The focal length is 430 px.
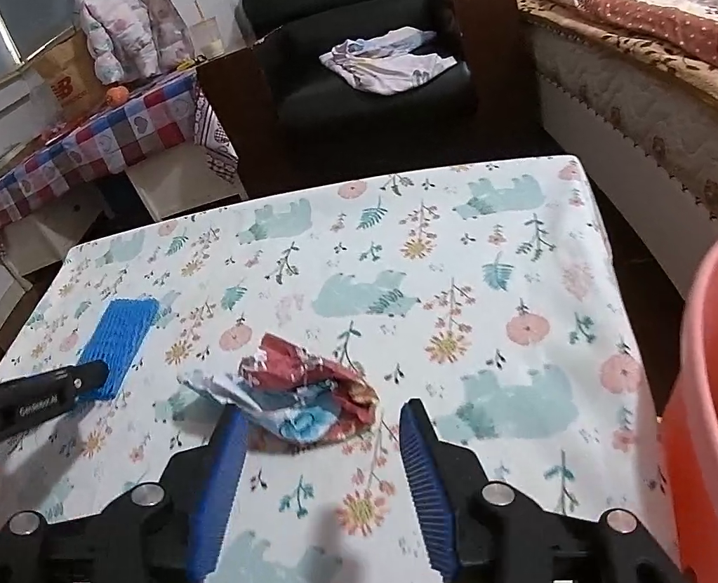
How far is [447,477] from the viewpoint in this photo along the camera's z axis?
3.34 inches

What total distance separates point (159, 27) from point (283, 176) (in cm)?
89.3

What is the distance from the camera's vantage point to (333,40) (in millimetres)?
1316

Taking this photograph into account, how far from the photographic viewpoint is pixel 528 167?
296 mm

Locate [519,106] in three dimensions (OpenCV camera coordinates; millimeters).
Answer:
(458, -517, 1082)

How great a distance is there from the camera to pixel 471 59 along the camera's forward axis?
998 mm

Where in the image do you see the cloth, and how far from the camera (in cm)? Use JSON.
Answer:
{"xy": [495, 295], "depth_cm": 22.9}

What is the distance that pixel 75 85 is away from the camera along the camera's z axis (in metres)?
1.253

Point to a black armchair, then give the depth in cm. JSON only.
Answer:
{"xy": [355, 22], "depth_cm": 129.9}

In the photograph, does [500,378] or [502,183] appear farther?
[502,183]

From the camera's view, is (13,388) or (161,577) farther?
(13,388)

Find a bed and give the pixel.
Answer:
(705, 72)

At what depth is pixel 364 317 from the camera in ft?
0.799

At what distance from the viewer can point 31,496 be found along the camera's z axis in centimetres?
19.5

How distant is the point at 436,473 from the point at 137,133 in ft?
4.555

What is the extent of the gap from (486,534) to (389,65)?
1.181m

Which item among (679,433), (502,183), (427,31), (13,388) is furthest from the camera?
(427,31)

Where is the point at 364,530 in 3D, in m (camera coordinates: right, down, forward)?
(0.004, 0.095, 0.154)

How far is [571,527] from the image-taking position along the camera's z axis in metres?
0.070

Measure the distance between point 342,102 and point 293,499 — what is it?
1077 mm
